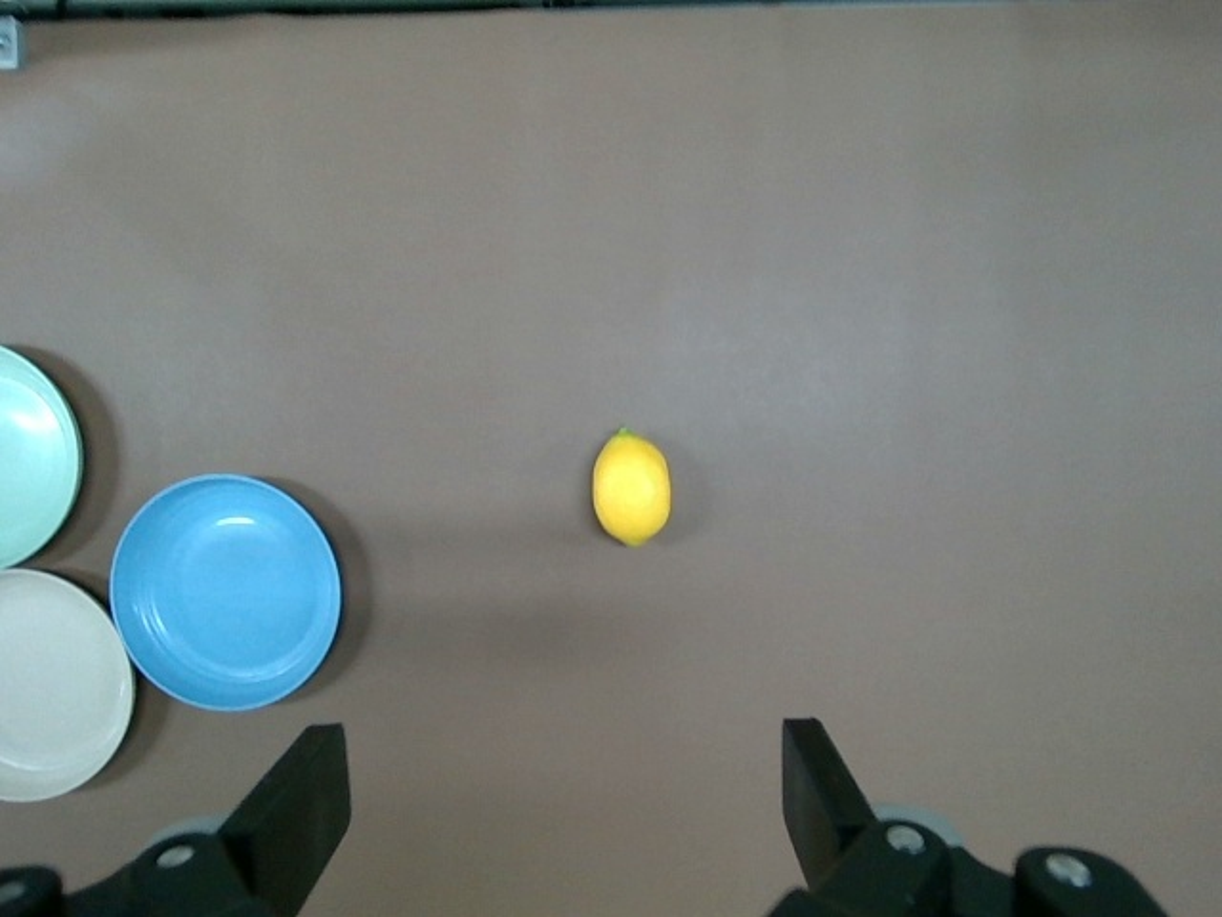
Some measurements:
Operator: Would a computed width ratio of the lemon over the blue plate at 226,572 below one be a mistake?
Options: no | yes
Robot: no
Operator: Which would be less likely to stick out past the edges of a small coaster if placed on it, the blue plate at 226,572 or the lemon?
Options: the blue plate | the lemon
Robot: the lemon
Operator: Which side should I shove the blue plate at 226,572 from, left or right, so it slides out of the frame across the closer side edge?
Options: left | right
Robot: right
